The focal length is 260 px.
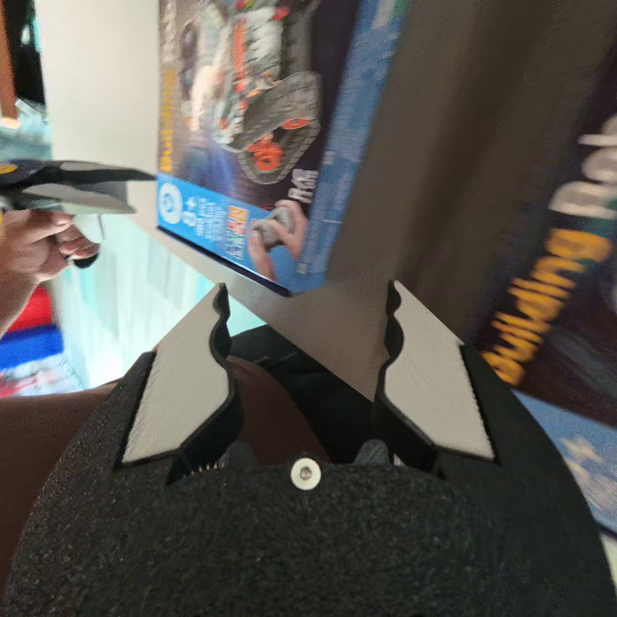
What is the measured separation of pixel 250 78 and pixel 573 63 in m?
0.202

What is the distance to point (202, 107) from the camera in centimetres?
23.8

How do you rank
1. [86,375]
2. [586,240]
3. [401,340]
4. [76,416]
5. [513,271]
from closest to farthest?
[401,340], [586,240], [513,271], [76,416], [86,375]

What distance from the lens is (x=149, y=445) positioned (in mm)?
60

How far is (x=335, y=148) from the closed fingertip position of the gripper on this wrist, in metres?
0.113

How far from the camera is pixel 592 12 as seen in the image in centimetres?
12.3

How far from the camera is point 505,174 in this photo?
176mm

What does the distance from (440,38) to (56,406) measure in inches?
16.33

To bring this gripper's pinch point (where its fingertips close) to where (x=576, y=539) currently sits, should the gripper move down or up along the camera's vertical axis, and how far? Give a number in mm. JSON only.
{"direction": "down", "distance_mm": 56}

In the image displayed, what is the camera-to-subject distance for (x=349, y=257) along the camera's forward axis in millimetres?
255

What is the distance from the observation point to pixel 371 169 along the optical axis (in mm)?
225

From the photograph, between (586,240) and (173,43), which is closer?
(586,240)

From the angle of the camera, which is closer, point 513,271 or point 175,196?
point 513,271

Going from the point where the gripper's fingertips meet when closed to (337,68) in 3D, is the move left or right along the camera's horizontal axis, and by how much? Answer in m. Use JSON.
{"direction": "right", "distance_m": 0.019}

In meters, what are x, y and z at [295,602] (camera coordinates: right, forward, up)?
(-0.002, 0.037, -0.042)

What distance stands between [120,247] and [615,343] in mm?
2614

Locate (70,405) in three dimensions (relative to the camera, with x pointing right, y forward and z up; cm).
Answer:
(-21.1, 23.0, -8.6)

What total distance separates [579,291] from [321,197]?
0.545ft

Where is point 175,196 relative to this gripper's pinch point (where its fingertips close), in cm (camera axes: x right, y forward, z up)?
(-14.9, 13.8, 11.1)

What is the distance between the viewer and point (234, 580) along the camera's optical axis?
1.54 inches

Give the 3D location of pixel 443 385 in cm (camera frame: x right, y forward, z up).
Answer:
(4.0, 7.6, -2.3)

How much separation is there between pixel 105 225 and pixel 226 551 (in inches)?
108.82

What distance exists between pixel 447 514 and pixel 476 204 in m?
0.207

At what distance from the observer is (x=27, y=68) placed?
690 millimetres

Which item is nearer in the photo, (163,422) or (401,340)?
(163,422)

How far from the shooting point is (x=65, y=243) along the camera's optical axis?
0.321 meters

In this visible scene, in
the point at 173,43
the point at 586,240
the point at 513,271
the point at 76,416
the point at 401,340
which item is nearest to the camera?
the point at 401,340
